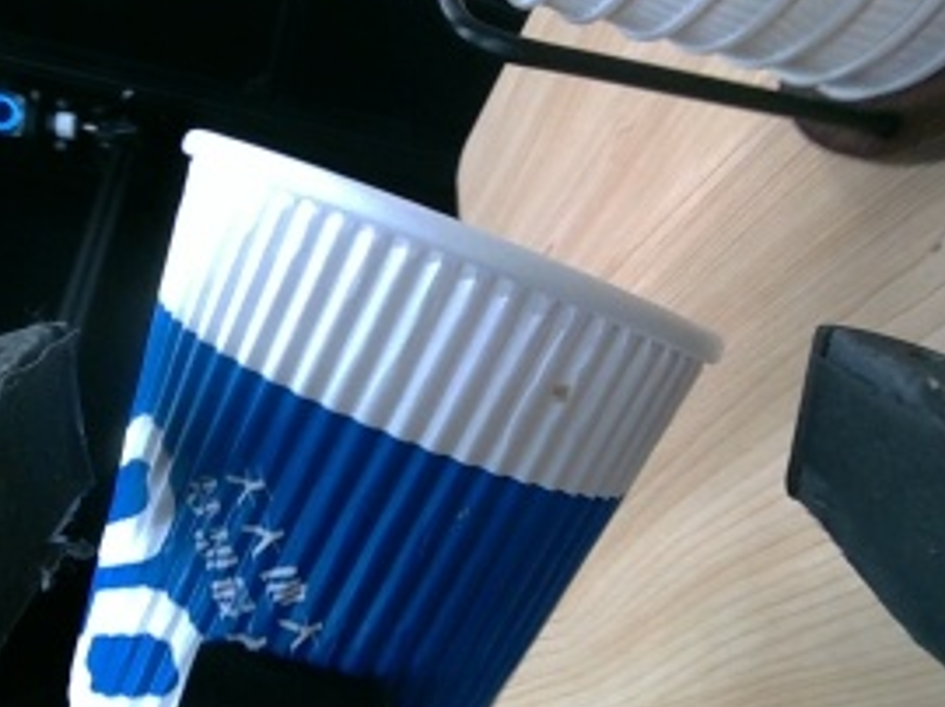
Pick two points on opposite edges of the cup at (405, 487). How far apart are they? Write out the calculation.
Physical size: about 5.5 cm
Opposite edges: (129, 428), (601, 530)
Size in pixels = sqrt((601 - 129)^2 + (530 - 428)^2) = 483 px
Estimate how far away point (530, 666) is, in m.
0.36
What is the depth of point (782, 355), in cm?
23.9
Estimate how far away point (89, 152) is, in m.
1.32
